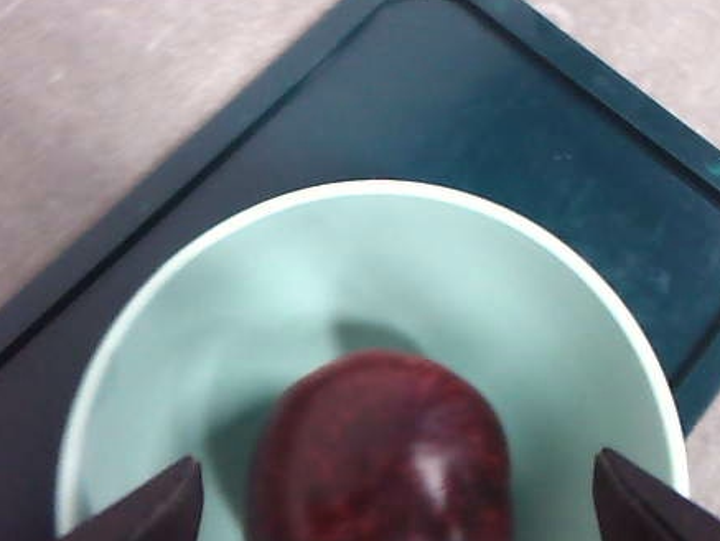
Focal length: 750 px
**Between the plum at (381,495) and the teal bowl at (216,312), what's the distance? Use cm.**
5.9 centimetres

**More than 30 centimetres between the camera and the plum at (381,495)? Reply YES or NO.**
NO

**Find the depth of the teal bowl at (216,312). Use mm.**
177 millimetres

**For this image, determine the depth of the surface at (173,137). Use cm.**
23.3 centimetres

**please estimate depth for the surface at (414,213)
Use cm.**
17.0 centimetres

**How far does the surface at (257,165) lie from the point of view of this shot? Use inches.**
9.0 inches

